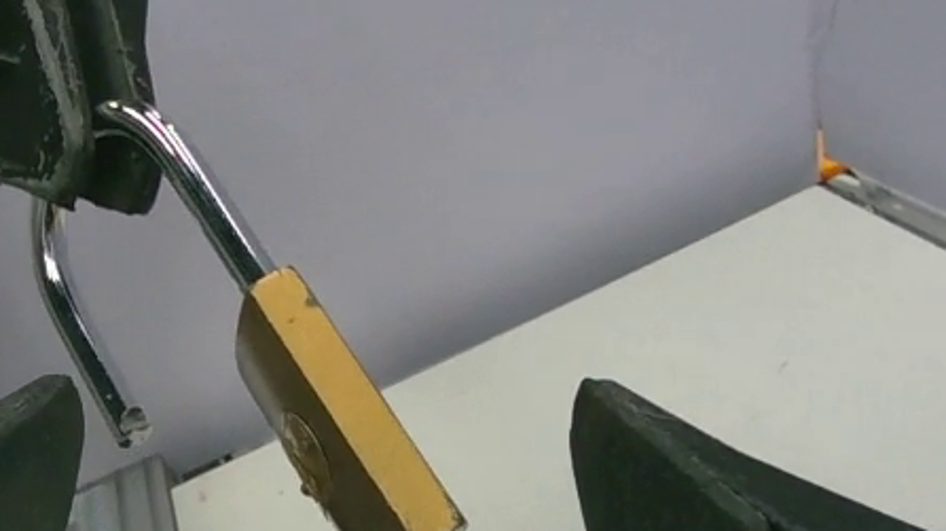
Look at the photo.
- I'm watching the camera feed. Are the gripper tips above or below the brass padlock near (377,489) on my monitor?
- above
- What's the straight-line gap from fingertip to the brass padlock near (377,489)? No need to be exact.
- roughly 2 cm
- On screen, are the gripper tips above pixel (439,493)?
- yes
